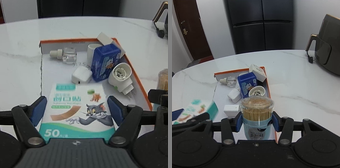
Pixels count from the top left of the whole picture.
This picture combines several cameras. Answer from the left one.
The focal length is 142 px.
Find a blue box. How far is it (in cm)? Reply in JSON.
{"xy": [105, 62], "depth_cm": 31.6}
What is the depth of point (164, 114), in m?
0.082
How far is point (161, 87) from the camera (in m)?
0.160
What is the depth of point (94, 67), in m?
0.339
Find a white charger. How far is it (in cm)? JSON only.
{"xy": [81, 76], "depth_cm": 33.3}
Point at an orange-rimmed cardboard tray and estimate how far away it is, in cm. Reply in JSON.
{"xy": [137, 90], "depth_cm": 31.4}
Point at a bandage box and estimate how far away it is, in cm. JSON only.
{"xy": [76, 111], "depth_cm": 12.5}
